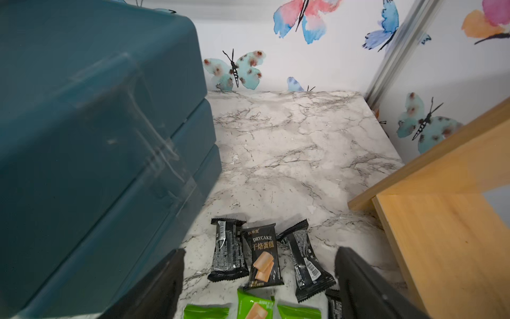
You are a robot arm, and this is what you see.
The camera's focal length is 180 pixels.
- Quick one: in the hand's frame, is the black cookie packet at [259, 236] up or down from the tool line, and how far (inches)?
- Shift 4.5 in down.
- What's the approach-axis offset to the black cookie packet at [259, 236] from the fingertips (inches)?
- 4.5 in ahead.
